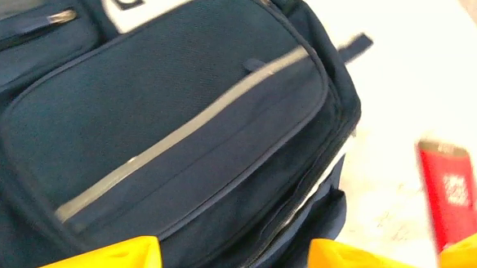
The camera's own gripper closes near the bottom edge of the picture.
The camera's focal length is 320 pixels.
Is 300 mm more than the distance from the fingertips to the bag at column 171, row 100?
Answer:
Yes.
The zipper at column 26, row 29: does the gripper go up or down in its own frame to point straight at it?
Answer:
Up.
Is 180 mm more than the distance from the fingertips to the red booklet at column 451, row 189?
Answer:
No.
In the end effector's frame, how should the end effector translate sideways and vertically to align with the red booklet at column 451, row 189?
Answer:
258 mm to the right / 149 mm down.
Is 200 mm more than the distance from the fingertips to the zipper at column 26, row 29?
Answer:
No.
